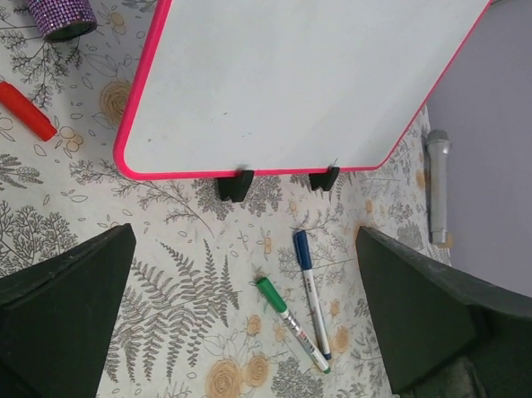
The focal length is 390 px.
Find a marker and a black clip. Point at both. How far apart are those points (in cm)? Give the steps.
Marker: pixel (266, 288), depth ~ 36.3 cm
Black clip: pixel (234, 185), depth ~ 33.4 cm
Gap across the image ~ 10.1 cm
Depth gap = 36.3 - 33.4 = 2.9 cm
Total distance = sqrt(gap across the image**2 + depth gap**2) = sqrt(10.1**2 + 2.9**2) = 10.5 cm
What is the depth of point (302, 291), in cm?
41.4
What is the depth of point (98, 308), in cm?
11.4
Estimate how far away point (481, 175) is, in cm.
78.9
